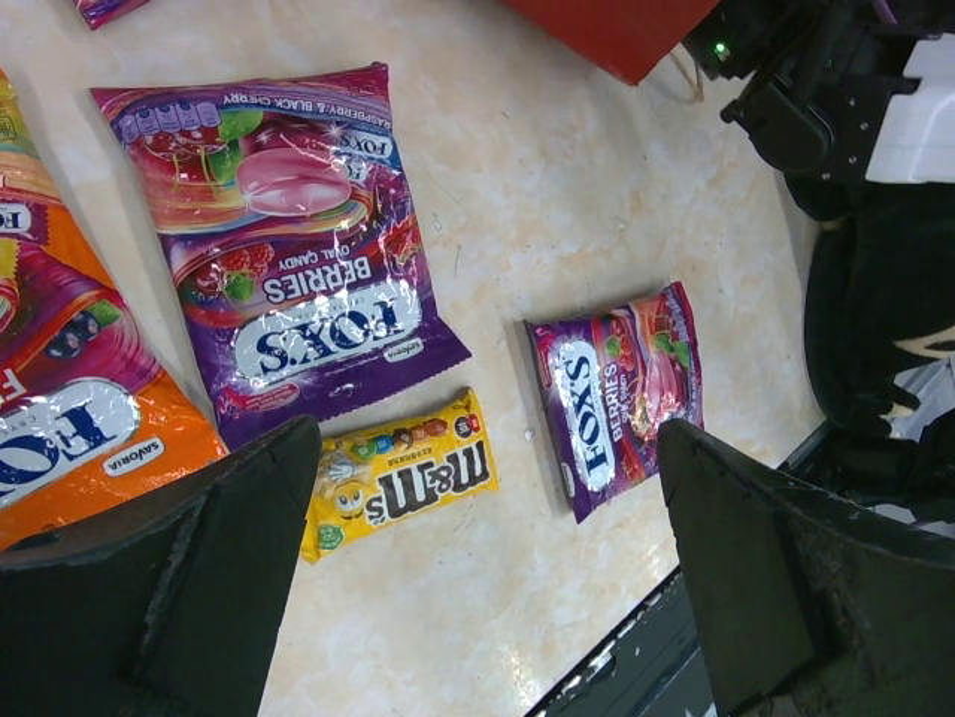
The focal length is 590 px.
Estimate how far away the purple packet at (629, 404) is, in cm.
42.6
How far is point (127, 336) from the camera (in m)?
0.248
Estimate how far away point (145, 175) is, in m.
0.246
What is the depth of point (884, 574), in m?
0.064
